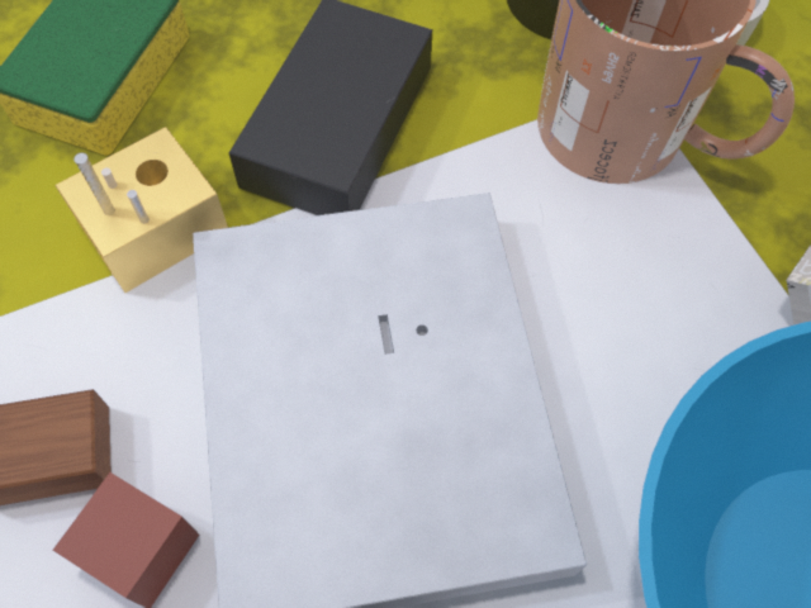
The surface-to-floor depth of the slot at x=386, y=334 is 8 mm.
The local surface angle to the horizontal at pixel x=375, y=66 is 0 deg.
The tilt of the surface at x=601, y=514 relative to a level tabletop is 0 deg.
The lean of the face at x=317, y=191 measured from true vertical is 0 deg.
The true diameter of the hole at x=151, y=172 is 17 mm.
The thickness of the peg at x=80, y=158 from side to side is 6 mm.
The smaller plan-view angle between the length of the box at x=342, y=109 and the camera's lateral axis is 68 deg.
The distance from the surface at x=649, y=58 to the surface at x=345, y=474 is 234 mm.
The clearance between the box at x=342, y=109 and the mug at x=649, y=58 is 69 mm.
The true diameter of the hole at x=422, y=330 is 6 mm.
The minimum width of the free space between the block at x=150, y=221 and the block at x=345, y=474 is 6 mm.
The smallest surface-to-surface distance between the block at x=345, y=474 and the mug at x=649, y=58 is 59 mm.
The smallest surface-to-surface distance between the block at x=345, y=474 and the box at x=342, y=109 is 7 mm.
